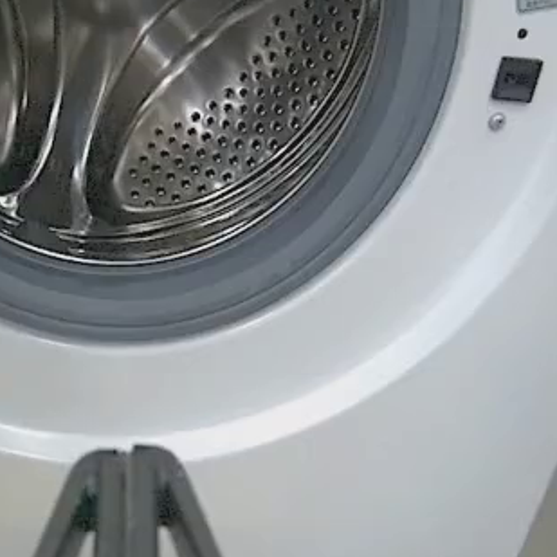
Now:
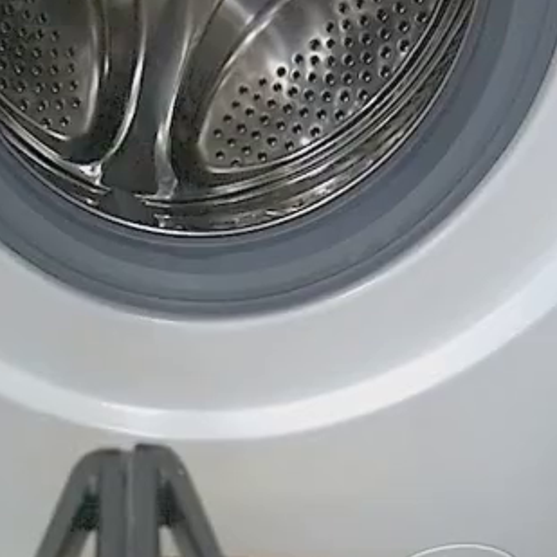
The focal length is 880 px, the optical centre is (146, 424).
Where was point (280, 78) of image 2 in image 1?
[195, 123]
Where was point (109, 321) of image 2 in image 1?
[9, 342]
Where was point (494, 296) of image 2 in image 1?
[386, 333]
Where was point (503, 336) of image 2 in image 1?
[394, 372]
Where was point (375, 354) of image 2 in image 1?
[272, 386]
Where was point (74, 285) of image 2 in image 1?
out of view
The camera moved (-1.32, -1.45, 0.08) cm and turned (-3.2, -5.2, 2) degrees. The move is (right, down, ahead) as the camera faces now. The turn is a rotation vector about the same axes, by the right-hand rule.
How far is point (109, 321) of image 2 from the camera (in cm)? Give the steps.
In image 1: (9, 342)
Lens distortion: small
With the camera's turn undone = (9, 342) rotated by (3.2, 5.2, -2) degrees = (86, 297)
Parallax in y = 297 - 321 = -24 px
Pixels from centre = 297 - 424 = -127 px
Depth = (focal length * move down - pixels from centre * move ahead) / parallax = (880 * (-1.45) - (-127) * 0.08) / (-24) = (-1276 - (-10.16)) / (-24) = -1265.84 / (-24) = 52.7 cm
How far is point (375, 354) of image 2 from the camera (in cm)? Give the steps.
In image 1: (272, 386)
Lens distortion: small
With the camera's turn undone = (272, 386) rotated by (3.2, 5.2, -2) degrees = (353, 330)
Parallax in y = 330 - 354 = -24 px
Pixels from centre = 330 - 424 = -94 px
Depth = (focal length * move down - pixels from centre * move ahead) / parallax = (880 * (-1.45) - (-94) * 0.08) / (-24) = (-1276 - (-7.52)) / (-24) = -1268.48 / (-24) = 52.9 cm
